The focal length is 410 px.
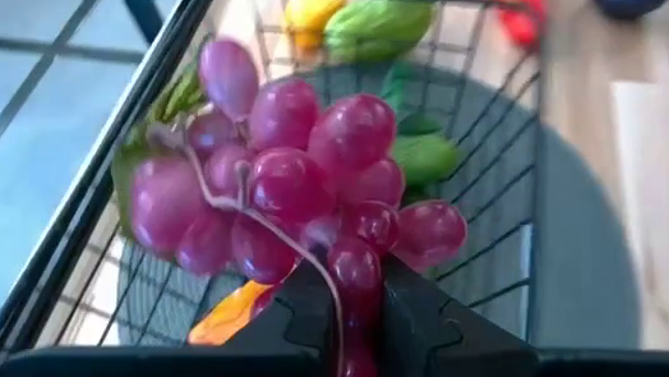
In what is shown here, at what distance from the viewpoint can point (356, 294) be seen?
8.5 centimetres

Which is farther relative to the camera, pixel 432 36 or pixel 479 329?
pixel 432 36

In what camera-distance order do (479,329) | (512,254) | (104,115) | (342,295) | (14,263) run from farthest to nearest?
(104,115) → (14,263) → (512,254) → (342,295) → (479,329)

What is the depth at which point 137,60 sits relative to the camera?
1.671m

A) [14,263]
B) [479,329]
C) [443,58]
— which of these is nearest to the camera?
[479,329]

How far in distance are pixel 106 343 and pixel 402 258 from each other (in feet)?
0.899

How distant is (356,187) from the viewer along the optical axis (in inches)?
3.94

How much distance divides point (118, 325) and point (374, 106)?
28.3cm

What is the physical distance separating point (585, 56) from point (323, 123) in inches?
14.87

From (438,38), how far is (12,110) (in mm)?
1837

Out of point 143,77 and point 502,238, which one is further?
point 143,77

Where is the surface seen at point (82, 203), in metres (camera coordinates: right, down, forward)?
(-0.209, 0.013, 0.332)

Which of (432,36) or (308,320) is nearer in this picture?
(308,320)

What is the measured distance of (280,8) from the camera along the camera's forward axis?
452mm

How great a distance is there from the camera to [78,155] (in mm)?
1447

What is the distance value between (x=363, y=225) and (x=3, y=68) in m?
2.239

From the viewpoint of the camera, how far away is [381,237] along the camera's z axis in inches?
3.74

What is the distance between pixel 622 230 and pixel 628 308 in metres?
0.056

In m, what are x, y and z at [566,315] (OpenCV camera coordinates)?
(0.151, 0.083, 0.273)

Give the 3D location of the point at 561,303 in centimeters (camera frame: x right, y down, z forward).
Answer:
(15.0, 7.6, 27.7)

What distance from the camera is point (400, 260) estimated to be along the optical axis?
0.312 ft

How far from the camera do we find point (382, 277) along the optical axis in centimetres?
8.6

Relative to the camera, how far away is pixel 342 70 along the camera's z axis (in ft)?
1.278
